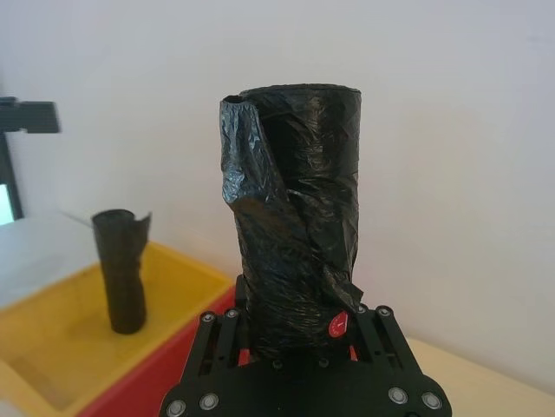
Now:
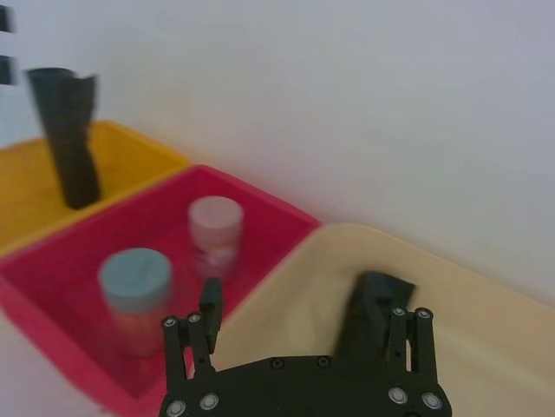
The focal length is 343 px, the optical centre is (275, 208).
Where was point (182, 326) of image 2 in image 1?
on the gripper
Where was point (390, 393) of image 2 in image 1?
on the gripper
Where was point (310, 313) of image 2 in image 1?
out of view
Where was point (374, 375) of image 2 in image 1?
on the gripper
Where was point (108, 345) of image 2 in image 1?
out of view
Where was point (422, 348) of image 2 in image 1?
on the gripper
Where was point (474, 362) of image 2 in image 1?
out of view
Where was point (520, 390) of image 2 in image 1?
out of view
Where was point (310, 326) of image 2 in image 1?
out of view
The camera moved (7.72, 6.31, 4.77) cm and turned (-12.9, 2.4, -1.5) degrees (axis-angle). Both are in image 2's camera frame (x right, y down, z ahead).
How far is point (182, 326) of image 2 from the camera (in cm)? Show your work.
In image 1: it moves with the camera, so can't triangulate
Depth ~ 14.2 cm
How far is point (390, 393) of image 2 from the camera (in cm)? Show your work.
In image 1: it moves with the camera, so can't triangulate
Depth ~ 10.1 cm
